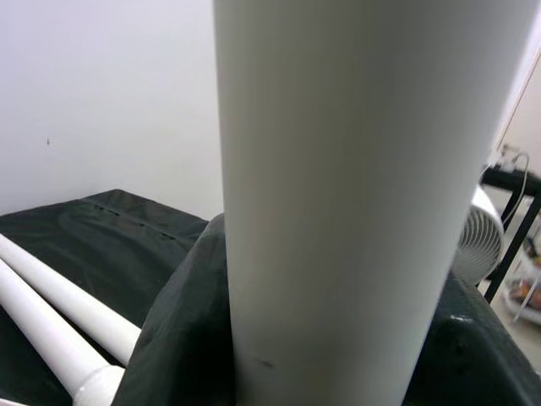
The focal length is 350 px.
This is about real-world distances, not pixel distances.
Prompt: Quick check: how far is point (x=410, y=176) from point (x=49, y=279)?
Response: approx. 0.473 m

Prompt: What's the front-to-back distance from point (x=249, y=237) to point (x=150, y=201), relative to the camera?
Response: approx. 0.665 m

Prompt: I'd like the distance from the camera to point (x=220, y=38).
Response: approx. 0.052 m

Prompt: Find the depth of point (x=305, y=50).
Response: approx. 0.044 m

